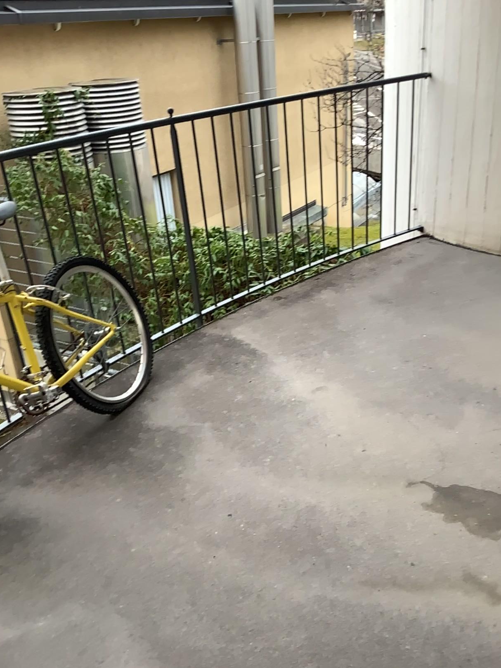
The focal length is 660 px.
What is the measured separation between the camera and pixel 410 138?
4261 millimetres

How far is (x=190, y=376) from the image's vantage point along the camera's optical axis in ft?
9.39

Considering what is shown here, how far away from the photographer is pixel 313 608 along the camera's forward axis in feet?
5.59

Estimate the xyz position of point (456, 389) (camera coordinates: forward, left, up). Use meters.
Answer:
(2.65, -0.83, -0.22)

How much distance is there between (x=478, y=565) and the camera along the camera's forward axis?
70.8 inches

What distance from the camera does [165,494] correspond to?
2164 mm

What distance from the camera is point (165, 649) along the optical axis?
162 centimetres

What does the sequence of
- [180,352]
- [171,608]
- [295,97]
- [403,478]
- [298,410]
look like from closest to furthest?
[171,608] → [403,478] → [298,410] → [180,352] → [295,97]

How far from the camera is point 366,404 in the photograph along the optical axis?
259 centimetres

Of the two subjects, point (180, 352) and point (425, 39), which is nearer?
point (180, 352)

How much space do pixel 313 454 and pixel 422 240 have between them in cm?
250

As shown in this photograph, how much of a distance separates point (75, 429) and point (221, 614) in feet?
3.56

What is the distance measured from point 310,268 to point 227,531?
2216 millimetres

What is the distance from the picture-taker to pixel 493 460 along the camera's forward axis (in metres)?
2.21

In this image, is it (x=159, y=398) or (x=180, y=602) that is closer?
(x=180, y=602)

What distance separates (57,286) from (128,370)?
468 mm

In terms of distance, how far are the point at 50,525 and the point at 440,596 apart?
1.17 m

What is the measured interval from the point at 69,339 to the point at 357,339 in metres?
1.34

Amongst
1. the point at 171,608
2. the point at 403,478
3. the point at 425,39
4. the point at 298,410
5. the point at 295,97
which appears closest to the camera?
the point at 171,608

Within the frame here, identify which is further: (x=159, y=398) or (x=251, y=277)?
(x=251, y=277)

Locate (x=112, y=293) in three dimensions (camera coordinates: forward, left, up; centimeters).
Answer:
(283, 59, 17)

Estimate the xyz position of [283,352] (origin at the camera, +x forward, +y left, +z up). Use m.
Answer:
(3.04, -0.15, -0.08)

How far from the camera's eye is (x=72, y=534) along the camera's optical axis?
6.60 feet
